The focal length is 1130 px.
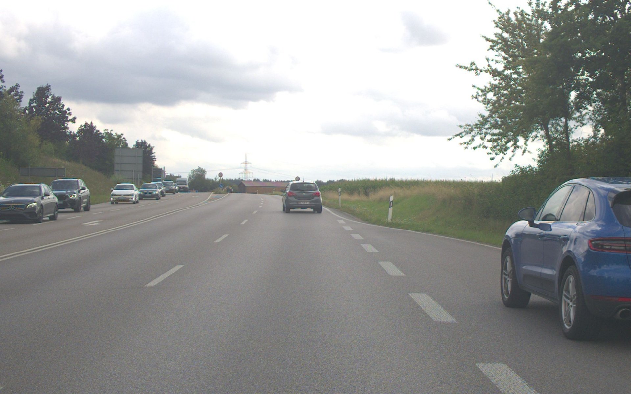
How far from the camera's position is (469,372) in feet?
29.6

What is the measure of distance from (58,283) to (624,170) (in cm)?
2281

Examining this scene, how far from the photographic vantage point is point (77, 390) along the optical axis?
323 inches

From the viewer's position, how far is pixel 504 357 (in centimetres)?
974

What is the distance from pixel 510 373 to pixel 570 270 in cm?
271

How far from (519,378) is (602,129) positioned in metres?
29.0

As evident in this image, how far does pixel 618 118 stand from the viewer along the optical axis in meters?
36.4

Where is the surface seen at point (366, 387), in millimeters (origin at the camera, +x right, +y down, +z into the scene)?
(388, 1425, 8293)

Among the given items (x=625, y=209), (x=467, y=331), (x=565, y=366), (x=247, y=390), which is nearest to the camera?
(x=247, y=390)

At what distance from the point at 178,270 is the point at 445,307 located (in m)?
6.20

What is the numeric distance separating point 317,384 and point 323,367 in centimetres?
81

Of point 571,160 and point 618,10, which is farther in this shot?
point 571,160

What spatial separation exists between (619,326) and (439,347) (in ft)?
5.35

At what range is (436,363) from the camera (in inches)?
369

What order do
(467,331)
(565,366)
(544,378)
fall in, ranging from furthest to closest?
(467,331) > (565,366) > (544,378)

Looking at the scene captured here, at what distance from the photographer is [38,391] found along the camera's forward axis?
7.96 m

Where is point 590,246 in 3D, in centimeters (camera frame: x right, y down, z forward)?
(265, 51, 1080)

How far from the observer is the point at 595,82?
3776 centimetres

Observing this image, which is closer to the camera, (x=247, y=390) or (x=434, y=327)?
(x=247, y=390)

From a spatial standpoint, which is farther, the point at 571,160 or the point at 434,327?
the point at 571,160

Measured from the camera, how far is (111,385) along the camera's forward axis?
327 inches

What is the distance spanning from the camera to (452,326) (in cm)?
1178

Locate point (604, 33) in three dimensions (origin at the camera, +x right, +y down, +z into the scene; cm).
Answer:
(917, -501, 3551)
